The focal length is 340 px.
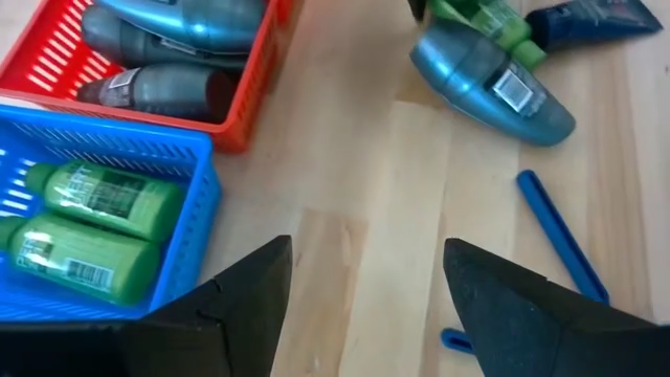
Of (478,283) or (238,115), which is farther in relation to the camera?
(238,115)

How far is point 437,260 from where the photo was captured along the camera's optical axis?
211mm

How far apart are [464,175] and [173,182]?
19.5 cm

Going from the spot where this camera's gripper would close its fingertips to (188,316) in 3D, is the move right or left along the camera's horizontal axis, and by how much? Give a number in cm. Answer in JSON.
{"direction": "left", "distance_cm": 3.6}

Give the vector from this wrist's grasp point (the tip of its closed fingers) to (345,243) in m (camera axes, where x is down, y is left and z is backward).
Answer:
(0.014, 0.005, -0.108)

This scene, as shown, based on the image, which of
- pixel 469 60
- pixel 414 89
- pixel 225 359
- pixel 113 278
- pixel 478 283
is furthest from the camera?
pixel 414 89

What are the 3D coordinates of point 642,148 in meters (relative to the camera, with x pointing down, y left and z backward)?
(-0.030, -0.206, -0.227)

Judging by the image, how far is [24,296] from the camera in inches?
8.03

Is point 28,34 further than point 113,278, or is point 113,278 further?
point 28,34

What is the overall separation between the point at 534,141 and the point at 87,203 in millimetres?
283

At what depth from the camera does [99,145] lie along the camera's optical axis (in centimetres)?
20.5

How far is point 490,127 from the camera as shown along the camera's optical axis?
0.238 metres

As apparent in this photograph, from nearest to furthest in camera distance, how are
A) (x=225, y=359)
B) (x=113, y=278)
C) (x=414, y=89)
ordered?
(x=225, y=359)
(x=113, y=278)
(x=414, y=89)

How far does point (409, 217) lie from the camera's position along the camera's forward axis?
8.68 inches

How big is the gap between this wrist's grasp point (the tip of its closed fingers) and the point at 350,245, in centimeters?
10.8

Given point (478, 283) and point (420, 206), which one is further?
point (420, 206)

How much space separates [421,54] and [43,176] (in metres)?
0.256

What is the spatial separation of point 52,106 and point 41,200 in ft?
0.252

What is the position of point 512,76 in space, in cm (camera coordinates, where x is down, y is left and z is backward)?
(-7.2, -10.9, -21.1)

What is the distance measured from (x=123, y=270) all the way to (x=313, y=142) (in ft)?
0.460

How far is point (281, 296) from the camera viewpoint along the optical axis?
0.093 m

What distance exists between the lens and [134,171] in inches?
8.92

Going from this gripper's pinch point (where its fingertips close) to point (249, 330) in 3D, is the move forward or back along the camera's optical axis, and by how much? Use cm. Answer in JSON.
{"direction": "back", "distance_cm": 3.9}

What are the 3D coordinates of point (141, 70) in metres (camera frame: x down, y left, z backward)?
(-0.079, 0.127, -0.218)

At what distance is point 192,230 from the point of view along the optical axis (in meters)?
0.182

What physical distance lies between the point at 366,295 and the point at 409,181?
8.0cm

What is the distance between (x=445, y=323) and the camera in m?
0.199
